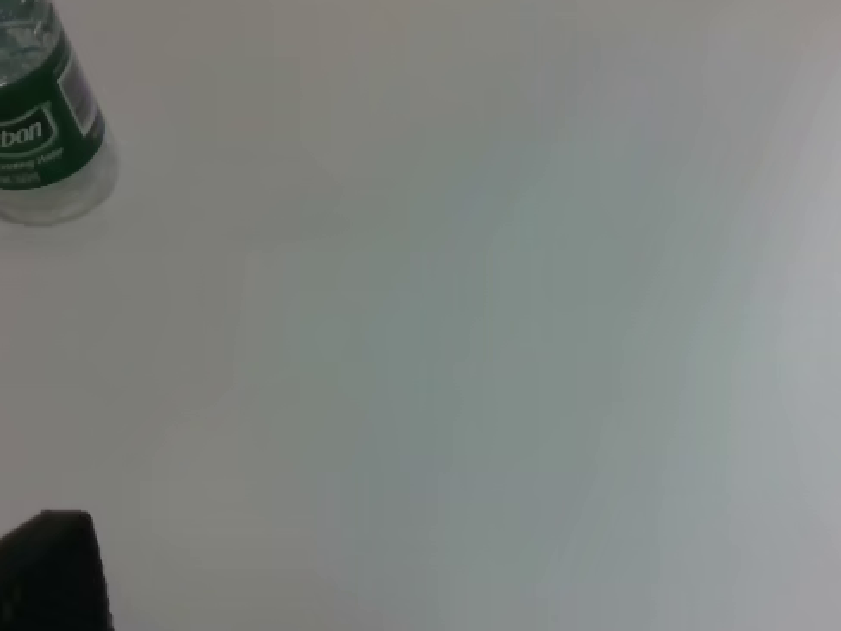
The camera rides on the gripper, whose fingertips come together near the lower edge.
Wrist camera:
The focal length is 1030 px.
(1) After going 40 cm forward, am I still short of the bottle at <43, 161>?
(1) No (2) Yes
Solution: 1
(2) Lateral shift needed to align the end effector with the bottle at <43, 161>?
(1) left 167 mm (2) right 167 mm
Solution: 1
